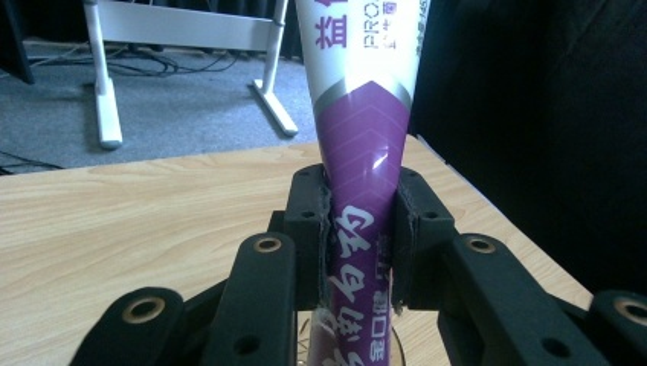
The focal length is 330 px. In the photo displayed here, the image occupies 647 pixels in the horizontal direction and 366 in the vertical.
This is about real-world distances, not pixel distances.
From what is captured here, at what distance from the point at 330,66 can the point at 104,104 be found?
1583 millimetres

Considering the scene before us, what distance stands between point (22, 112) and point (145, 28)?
56.6 centimetres

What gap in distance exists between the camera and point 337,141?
86 millimetres

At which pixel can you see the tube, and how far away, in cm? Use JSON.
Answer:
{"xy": [365, 183], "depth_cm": 8.7}

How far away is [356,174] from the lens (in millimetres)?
87

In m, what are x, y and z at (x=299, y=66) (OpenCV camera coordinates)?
(-0.167, -0.823, 2.327)

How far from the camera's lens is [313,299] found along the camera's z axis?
0.081 metres

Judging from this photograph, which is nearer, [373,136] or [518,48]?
[373,136]

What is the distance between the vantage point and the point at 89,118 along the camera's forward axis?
4.341ft

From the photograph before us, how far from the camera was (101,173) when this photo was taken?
0.343m

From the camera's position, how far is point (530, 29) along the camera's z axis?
109.5 centimetres

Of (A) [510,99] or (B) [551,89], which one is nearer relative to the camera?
(B) [551,89]

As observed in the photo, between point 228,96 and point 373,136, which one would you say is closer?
point 373,136

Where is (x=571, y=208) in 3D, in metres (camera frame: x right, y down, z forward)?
(0.789, 0.079, 1.046)

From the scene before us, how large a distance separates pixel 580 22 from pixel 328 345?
1263 mm

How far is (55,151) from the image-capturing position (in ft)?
3.772

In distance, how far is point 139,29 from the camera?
137.3 centimetres
